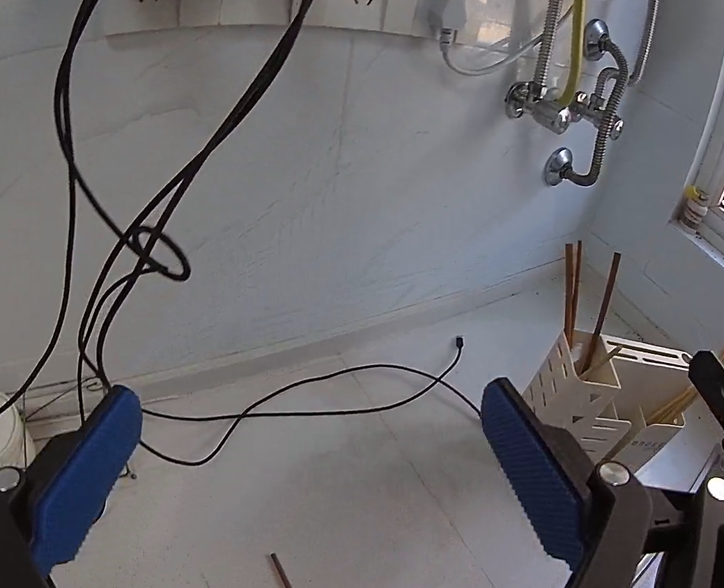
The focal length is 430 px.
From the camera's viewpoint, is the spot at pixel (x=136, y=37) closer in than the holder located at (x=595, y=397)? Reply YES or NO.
YES
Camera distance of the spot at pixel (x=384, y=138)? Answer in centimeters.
Approximately 40.8 centimeters
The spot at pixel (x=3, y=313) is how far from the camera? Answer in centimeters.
Approximately 30.4 centimeters
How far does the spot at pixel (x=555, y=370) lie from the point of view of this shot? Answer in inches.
Approximately 16.3 inches
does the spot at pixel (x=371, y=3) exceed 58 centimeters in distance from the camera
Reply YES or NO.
NO
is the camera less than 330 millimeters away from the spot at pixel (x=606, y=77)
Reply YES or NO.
NO
